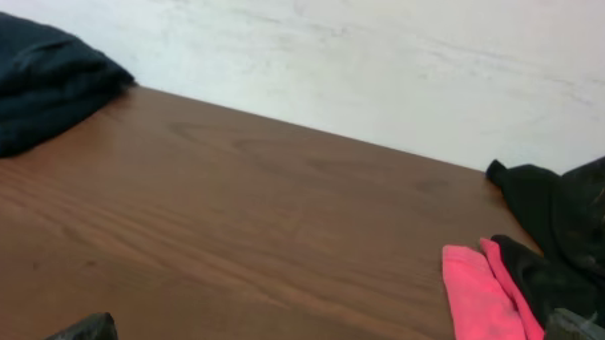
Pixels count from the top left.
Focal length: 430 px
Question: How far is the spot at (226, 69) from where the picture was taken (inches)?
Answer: 25.3 in

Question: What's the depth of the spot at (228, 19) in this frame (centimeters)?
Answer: 60.9 cm

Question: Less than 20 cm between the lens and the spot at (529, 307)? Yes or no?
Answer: No

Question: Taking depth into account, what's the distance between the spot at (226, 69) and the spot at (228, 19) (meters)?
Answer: 0.070 m

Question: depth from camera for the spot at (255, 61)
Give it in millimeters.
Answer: 623 mm

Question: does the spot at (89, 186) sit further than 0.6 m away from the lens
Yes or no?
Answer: No

